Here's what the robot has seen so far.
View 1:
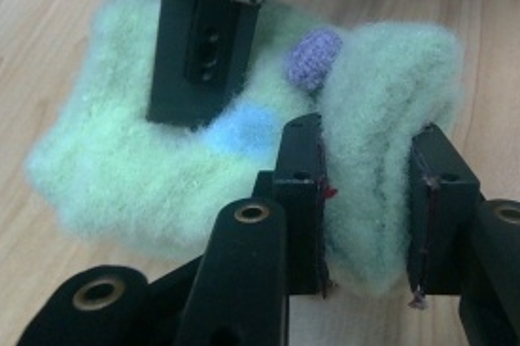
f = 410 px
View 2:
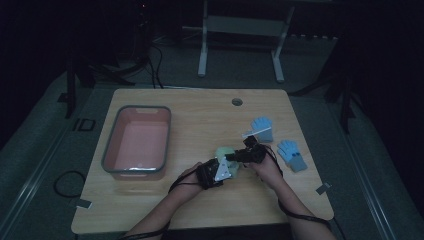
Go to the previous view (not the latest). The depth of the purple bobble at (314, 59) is 10 cm.
